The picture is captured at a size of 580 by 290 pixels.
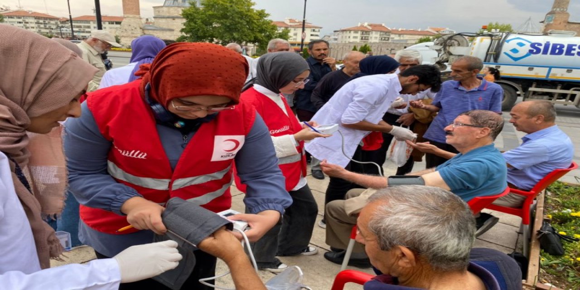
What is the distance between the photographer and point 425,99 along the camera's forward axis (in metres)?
4.47

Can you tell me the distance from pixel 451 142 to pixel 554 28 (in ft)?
189

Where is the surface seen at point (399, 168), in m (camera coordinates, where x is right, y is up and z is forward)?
(1.38, -0.29, 4.43)

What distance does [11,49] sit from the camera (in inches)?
35.2

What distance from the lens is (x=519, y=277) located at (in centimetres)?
135

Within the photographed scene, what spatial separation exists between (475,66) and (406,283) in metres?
3.28

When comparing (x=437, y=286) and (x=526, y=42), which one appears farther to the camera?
(x=526, y=42)

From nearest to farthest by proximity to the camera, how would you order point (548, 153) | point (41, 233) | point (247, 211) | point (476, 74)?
1. point (41, 233)
2. point (247, 211)
3. point (548, 153)
4. point (476, 74)

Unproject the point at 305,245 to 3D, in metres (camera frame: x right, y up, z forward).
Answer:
(0.13, -0.84, 2.94)

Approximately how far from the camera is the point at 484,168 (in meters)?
2.26

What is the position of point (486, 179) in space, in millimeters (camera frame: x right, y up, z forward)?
(1296, -228, 2309)

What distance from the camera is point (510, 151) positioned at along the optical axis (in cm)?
311

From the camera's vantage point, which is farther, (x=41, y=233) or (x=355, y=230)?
(x=355, y=230)

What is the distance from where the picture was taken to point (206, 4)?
4641cm

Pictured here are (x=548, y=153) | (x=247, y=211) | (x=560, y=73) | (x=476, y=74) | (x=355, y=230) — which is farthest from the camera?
(x=560, y=73)

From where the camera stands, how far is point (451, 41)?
1258 cm

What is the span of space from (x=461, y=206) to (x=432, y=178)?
3.88ft

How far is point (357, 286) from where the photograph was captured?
264cm

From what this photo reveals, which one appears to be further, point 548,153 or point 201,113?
point 548,153

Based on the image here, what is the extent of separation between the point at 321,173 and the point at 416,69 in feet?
6.54

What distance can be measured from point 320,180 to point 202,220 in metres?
3.78

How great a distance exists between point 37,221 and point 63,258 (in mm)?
2078

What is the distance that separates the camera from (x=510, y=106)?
11836 mm
